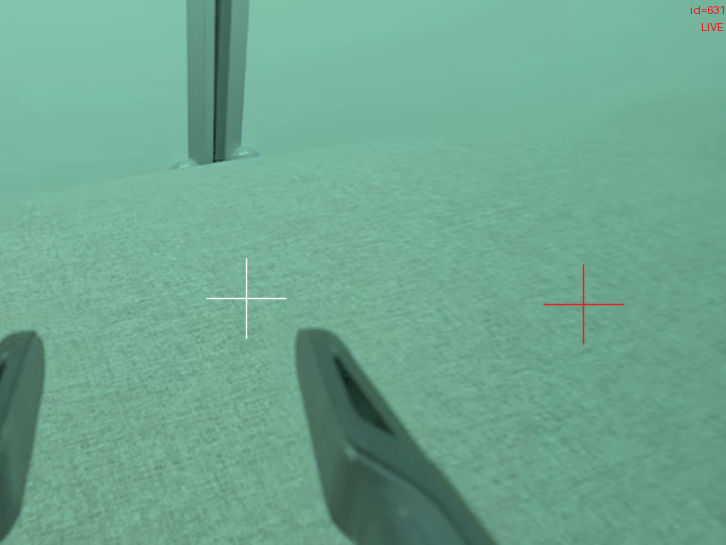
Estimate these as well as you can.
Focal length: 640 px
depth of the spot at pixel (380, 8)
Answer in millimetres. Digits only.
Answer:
705
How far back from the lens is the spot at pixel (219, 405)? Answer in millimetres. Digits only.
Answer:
193
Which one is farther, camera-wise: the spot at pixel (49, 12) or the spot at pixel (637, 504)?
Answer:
spot at pixel (49, 12)
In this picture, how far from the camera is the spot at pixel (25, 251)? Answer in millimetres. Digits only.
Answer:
258
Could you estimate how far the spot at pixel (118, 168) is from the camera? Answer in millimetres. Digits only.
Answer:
621
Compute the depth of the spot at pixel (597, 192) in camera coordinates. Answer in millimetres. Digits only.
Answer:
367
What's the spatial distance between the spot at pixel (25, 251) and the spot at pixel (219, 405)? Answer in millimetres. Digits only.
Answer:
133
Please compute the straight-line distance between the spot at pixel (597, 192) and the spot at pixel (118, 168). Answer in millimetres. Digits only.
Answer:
447
